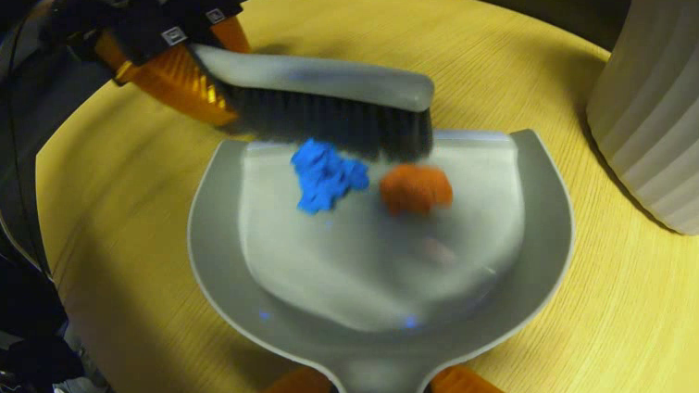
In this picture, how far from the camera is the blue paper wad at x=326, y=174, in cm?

approx. 16.9cm

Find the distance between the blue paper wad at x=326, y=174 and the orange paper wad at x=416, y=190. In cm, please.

approx. 5.3cm

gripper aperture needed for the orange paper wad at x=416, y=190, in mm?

approx. 41mm

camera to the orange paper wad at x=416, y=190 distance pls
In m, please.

approx. 0.158m

